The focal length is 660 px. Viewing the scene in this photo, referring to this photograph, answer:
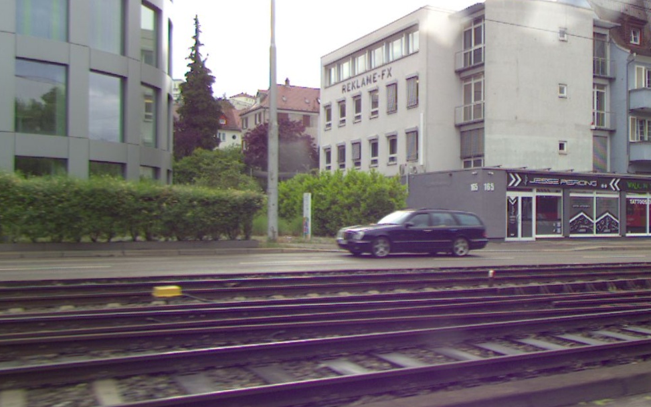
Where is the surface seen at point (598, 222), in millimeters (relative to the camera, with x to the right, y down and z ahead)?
(14235, 942, 33080)

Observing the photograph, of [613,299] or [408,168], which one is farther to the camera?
[408,168]

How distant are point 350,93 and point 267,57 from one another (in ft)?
70.5

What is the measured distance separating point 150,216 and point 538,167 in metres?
19.0

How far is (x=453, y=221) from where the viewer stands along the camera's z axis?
20.2 meters

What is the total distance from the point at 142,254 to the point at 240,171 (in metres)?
49.1

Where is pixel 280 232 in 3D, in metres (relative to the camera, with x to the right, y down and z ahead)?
(-1.63, 1.04, 24.87)

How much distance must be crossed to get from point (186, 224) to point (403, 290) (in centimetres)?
1101

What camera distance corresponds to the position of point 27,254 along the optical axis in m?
17.9

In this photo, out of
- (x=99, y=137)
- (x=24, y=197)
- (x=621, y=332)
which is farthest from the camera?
(x=99, y=137)

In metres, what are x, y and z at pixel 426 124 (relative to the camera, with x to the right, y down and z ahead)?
(5.85, -4.34, 37.52)

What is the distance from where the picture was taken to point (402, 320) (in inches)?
310

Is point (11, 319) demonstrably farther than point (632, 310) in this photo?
No

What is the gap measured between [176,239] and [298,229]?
8.64 meters

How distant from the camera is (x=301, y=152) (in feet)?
261

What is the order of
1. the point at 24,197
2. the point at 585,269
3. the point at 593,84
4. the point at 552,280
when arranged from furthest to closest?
1. the point at 593,84
2. the point at 24,197
3. the point at 585,269
4. the point at 552,280

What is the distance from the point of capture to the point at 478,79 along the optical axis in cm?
3672

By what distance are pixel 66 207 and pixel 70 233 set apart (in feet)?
2.44

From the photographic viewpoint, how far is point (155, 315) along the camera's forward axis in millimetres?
8507

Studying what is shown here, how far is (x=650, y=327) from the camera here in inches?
310

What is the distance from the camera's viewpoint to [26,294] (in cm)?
1010

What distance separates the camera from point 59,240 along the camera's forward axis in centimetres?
1900

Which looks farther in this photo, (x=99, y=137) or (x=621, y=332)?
(x=99, y=137)
